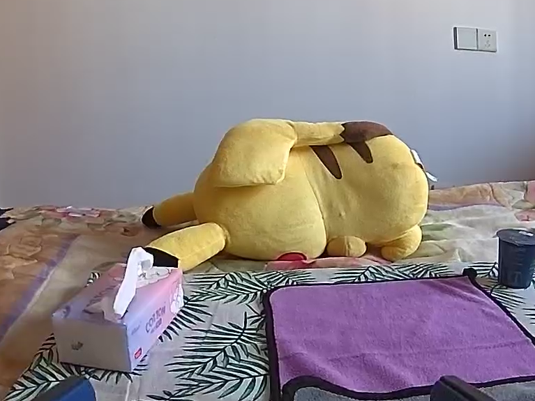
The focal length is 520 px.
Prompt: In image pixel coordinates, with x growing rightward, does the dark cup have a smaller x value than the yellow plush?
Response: no

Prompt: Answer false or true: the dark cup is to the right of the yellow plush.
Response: true

